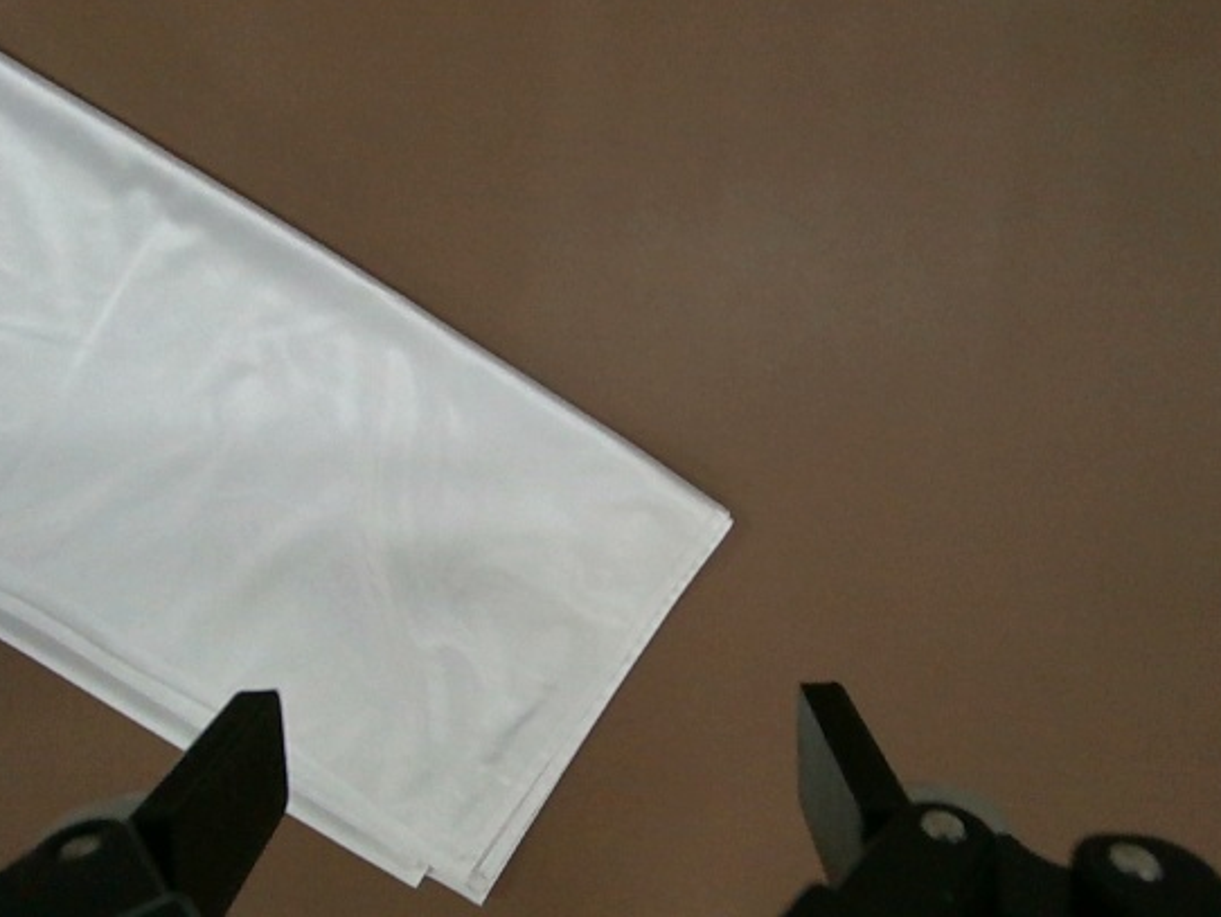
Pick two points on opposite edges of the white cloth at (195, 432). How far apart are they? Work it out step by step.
Physical size ≈ 35.9 cm
Endpoints: (52, 669), (312, 241)
Size in pixels = sqrt((312 - 52)^2 + (669 - 241)^2) = 501 px
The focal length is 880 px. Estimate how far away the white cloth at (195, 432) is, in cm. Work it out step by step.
Distance = focal length * physical size / size in pixels = 880 * 35.9 / 501 = 63.1 cm
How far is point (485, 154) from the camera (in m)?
0.608
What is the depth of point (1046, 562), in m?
0.616
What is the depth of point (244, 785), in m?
0.130
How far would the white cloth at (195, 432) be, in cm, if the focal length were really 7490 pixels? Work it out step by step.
Distance = focal length * physical size / size in pixels = 7490 * 35.9 / 501 = 536.7 cm
